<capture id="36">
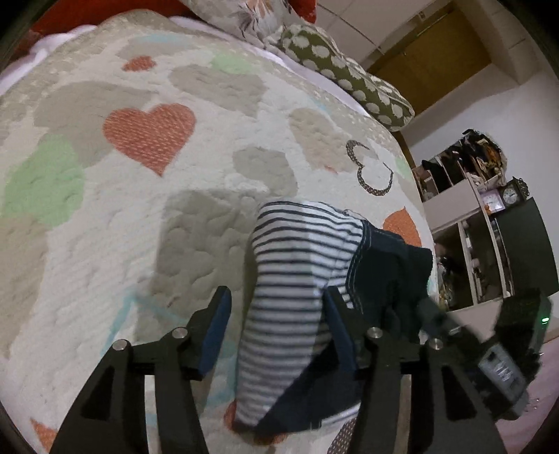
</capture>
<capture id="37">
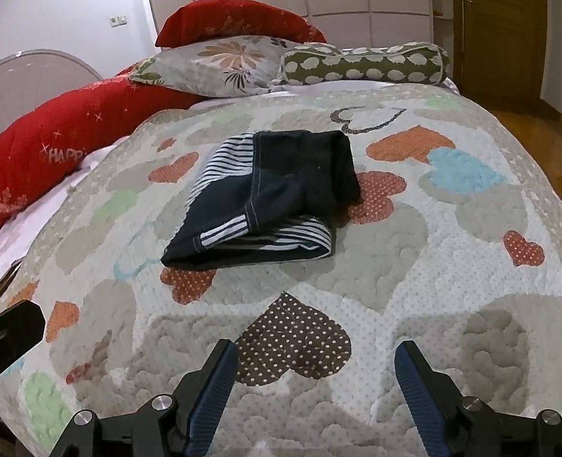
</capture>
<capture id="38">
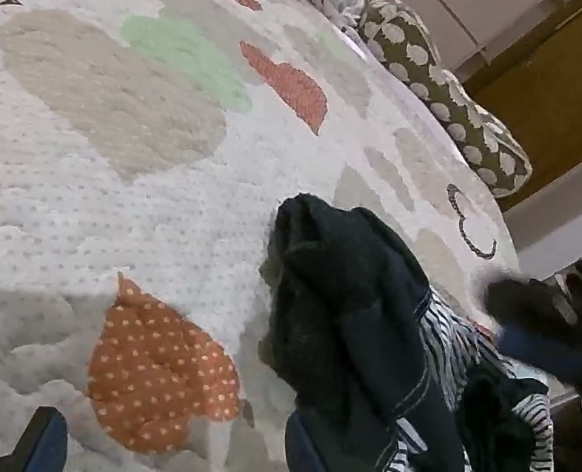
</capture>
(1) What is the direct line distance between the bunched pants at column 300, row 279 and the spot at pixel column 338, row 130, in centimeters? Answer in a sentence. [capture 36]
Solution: The bunched pants at column 300, row 279 and the spot at pixel column 338, row 130 sit about 28.6 centimetres from each other.
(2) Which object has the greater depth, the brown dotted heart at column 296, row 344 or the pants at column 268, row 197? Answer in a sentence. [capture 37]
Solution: In terms of distance to the camera, between the brown dotted heart at column 296, row 344 and the pants at column 268, row 197 the larger belongs to the pants.
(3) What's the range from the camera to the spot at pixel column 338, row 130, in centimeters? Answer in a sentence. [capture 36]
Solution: The camera depth at the spot at pixel column 338, row 130 is 30.9 centimetres.
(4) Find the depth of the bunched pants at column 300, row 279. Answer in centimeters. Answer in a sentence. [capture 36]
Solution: By my estimate, the bunched pants at column 300, row 279 are 11.7 centimetres from the camera.
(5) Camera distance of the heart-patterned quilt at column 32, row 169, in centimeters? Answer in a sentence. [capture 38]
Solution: Relative to the camera, the heart-patterned quilt at column 32, row 169 sits at a depth of 14.2 centimetres.
